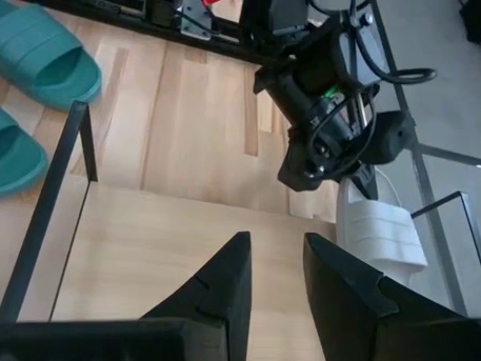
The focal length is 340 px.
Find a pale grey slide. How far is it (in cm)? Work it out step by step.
Position in the image: (381, 234)
Edges: (337, 208), (426, 259)
Apparent span = √((426 - 337)² + (259 - 208)²) = 103 px
Real span ≈ 11.7 cm
Depth = focal length · real span / apparent span = 340 · 11.7 / 103 = 38.6 cm
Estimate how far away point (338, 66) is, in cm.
32.4
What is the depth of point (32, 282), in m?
0.361
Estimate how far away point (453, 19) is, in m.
2.996
